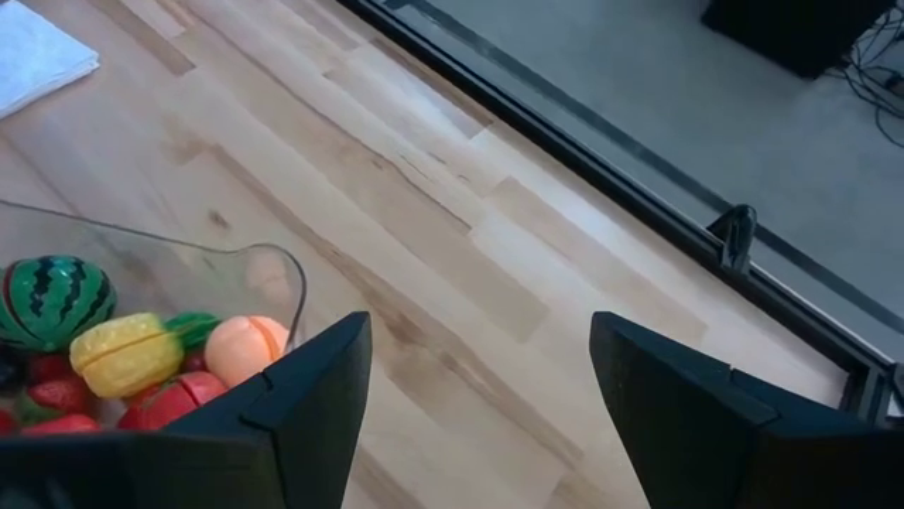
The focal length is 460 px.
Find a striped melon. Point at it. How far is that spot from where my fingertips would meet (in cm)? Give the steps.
Where the fingertips would meet: at (494, 332), depth: about 10.9 cm
Striped melon: at (52, 294), depth: about 26.8 cm
Ahead = object depth - fingertip depth = 26.8 - 10.9 = 15.9 cm
Right of the fingertips: about -24.4 cm
Down from the fingertips: about 0.6 cm
Straight-line distance = sqrt(ahead^2 + right^2 + down^2) = sqrt(15.9^2 + (-24.4)^2 + 0.6^2) = 29.1 cm
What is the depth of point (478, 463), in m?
0.314
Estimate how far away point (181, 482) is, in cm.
3.9
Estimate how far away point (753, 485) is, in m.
0.062
